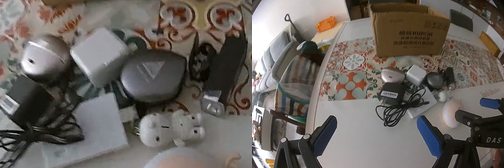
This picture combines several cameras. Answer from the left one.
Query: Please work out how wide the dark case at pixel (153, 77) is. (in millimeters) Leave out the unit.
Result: 55
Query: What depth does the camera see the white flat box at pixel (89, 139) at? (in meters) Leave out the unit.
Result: 0.207
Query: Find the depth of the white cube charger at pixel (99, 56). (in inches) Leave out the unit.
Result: 8.5
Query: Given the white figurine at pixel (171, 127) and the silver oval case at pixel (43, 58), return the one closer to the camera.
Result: white figurine
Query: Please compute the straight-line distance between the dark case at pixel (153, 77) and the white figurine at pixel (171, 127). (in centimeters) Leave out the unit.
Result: 4.3
